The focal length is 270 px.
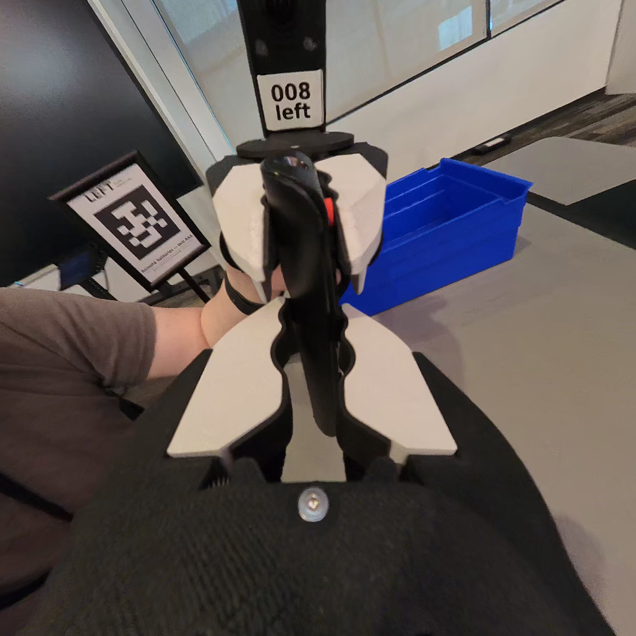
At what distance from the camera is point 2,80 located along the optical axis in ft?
3.220

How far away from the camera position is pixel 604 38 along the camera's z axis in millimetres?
2115

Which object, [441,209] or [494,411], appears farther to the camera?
[441,209]

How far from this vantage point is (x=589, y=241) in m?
0.339

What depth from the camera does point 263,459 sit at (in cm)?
7.3

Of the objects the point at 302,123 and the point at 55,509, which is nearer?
the point at 302,123

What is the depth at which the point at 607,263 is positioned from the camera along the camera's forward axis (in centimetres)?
30.9

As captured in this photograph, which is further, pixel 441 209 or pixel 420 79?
pixel 420 79

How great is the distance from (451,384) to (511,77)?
3.346 m

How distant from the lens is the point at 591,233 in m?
0.347

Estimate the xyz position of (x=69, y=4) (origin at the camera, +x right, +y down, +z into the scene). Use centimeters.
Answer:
(-82.7, -104.0, 88.6)

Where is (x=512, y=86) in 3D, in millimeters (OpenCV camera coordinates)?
(1645, -1962, 2260)

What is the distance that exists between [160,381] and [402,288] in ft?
6.796

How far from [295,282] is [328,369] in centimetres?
4.5

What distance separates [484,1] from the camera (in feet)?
6.575

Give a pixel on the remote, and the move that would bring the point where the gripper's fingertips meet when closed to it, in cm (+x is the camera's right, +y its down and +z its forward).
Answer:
(296, 223), offset (-0.6, -2.5, -5.8)

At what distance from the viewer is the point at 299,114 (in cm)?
17.7

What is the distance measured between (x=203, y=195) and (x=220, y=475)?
2.803 metres
